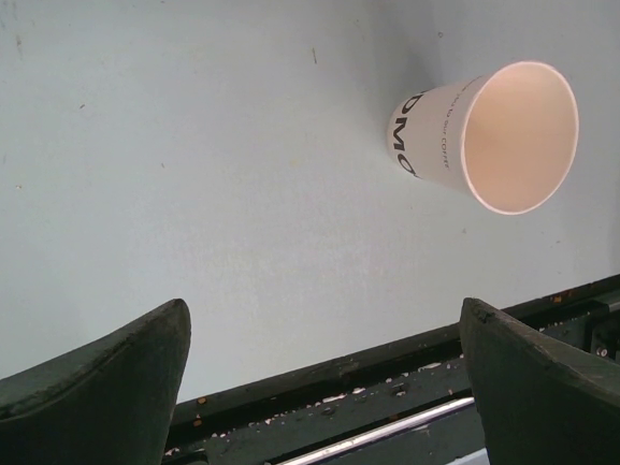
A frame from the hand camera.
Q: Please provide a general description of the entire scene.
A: The photograph looks down on a pale grey, lightly marked surface on which a single paper cup stands or lies towards the upper right. Two dark gripper fingers reach in from the lower corners. A dark, dirty channel with a shiny metal strip runs along the bottom edge of the surface.
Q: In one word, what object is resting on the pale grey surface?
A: Cup
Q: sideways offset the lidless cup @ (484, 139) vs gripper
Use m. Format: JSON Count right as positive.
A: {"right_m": 0.118}
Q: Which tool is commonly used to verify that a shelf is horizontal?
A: A spirit level
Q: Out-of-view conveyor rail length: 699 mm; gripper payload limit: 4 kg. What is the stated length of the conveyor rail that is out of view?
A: The stated length of the conveyor rail is 699 mm.
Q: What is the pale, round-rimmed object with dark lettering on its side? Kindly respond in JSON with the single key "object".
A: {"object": "paper cup"}
